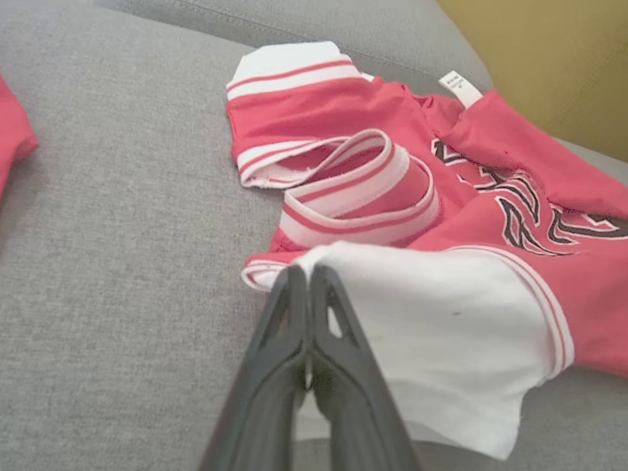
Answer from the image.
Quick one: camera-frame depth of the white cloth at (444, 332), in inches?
It's about 5.6 inches away.

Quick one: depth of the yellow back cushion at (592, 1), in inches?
It's about 23.5 inches away.

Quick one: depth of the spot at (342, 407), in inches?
It's about 2.8 inches away.

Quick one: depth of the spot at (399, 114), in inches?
It's about 12.8 inches away.

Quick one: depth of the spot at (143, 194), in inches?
It's about 8.2 inches away.

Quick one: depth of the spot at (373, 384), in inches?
It's about 2.8 inches away.

